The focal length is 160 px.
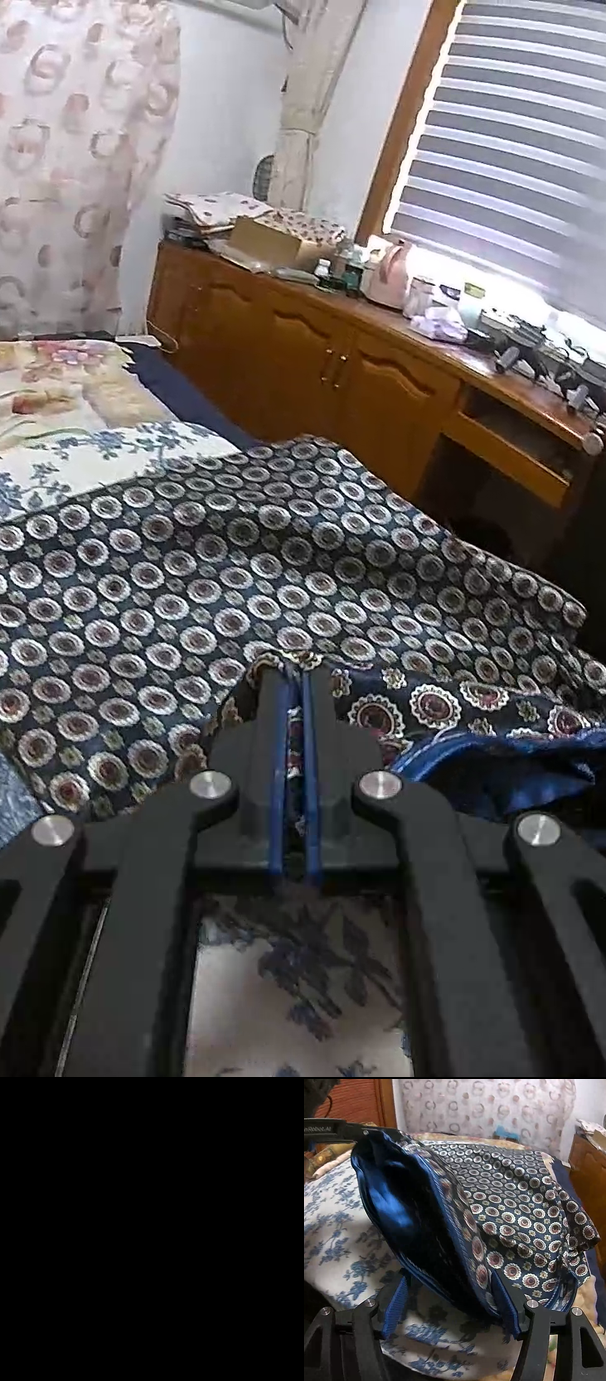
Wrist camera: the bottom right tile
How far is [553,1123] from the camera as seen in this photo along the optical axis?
140.6 cm

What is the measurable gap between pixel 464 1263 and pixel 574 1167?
2.198 m

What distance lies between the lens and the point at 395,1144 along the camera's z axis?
11.7cm

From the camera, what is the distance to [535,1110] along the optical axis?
1393 millimetres

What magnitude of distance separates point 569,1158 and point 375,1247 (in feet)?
7.902

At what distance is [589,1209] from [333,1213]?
1769 mm

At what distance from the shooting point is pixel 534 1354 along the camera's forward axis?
43 millimetres

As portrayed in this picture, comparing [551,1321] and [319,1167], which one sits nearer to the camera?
[551,1321]

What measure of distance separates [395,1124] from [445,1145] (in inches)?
89.37

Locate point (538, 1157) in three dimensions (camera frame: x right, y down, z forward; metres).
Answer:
(0.143, -0.123, 0.232)

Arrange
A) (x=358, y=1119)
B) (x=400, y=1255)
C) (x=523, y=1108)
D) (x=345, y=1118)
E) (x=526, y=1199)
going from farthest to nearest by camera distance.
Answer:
(x=523, y=1108) > (x=358, y=1119) > (x=345, y=1118) > (x=526, y=1199) > (x=400, y=1255)

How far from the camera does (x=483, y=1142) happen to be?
125.3 centimetres

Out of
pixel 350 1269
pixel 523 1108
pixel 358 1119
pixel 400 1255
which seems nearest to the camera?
pixel 400 1255

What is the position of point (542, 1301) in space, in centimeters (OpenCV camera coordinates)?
(7.7, 6.2, 11.7)

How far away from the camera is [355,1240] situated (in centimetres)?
18.2

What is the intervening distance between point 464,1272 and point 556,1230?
128 millimetres

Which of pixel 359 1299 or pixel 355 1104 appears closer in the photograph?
pixel 359 1299

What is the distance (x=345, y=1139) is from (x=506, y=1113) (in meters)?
2.134

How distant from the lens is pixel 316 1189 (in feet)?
0.972

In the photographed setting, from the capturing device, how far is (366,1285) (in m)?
0.141

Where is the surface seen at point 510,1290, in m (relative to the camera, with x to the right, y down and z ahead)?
(0.034, 0.036, 0.089)

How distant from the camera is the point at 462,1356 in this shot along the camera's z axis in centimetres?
10.5

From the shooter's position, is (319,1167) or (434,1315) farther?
(319,1167)
